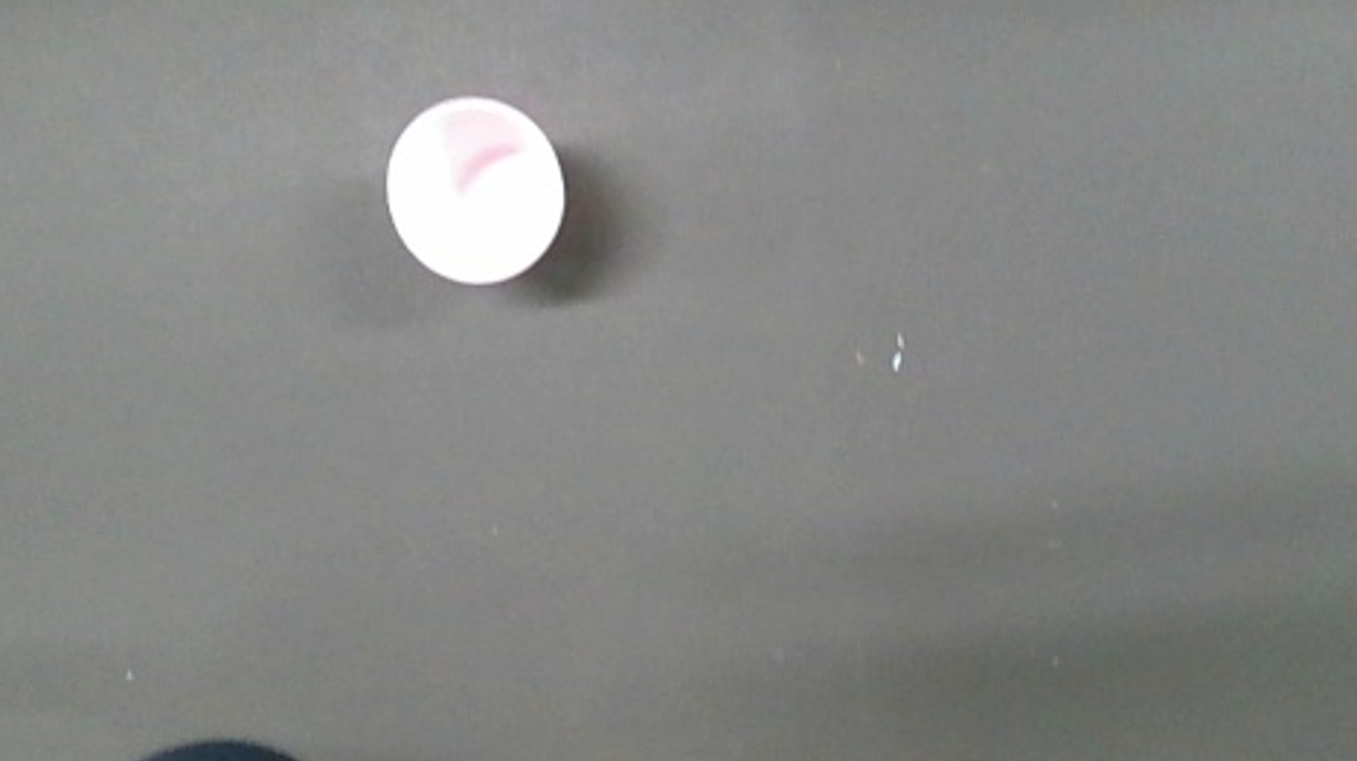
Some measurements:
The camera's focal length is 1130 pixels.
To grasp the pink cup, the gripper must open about 0.078 m.
